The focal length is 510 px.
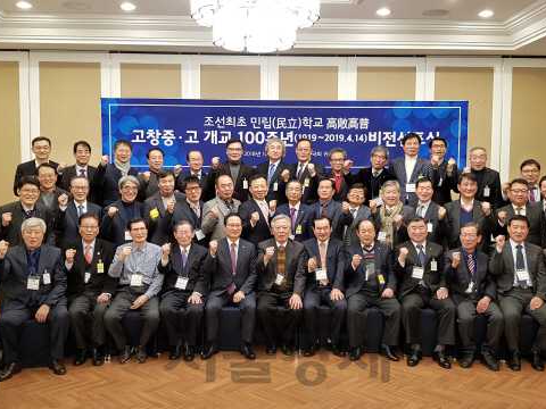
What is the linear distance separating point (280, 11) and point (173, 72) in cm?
365

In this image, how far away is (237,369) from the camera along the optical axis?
4350 mm

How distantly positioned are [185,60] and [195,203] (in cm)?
269

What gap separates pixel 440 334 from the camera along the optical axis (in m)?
4.53

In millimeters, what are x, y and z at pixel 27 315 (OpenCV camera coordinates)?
(-2078, 940, 4307)

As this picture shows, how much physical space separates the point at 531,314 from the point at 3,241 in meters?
4.62

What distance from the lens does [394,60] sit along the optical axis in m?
7.13

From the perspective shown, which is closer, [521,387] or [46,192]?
[521,387]

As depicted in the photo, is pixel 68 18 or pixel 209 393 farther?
pixel 68 18

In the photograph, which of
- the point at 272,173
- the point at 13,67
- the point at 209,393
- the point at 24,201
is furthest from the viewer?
the point at 13,67

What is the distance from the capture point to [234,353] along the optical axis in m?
4.70

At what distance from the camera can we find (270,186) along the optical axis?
5.64 meters

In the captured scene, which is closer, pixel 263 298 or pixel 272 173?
pixel 263 298

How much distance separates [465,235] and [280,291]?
1794 millimetres

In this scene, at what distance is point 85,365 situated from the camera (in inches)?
175

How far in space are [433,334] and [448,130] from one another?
3.52m

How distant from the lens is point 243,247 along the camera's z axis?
16.0 feet

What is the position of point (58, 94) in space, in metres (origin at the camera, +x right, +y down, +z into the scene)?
(-2.94, -1.51, 6.97)

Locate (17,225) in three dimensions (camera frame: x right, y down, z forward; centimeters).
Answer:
(-235, 19, 467)

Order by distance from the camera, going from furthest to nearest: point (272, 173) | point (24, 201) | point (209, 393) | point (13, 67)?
1. point (13, 67)
2. point (272, 173)
3. point (24, 201)
4. point (209, 393)

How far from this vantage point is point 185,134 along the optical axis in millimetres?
7005

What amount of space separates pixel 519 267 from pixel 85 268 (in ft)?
13.1

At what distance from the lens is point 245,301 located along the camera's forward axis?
4674mm
